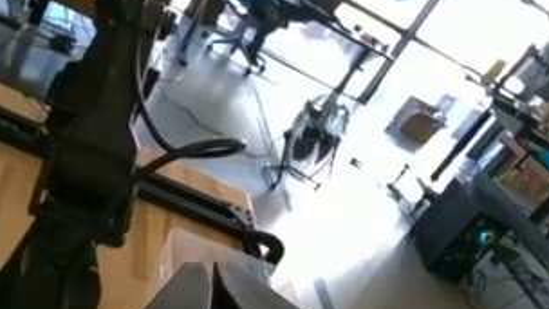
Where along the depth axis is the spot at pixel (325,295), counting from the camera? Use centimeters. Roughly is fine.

288 centimeters

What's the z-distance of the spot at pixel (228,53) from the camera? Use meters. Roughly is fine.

5.28 meters

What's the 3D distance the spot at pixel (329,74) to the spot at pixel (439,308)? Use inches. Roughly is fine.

99 inches

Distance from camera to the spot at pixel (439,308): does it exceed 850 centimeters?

No

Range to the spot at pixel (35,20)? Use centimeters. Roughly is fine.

306 centimeters

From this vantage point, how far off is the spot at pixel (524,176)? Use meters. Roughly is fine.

4.02 meters

